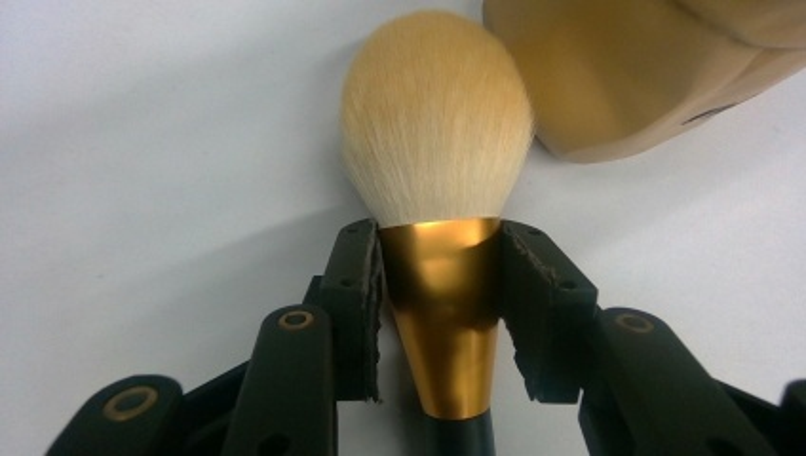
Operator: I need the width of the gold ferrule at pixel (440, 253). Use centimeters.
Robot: 2.2 cm
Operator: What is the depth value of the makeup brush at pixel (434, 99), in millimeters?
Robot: 79 mm
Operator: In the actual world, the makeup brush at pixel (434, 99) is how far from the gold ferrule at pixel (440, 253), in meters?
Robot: 0.030 m
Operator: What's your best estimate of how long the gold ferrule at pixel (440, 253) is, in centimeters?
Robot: 4.2 cm
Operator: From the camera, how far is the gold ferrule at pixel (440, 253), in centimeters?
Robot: 8.5 cm
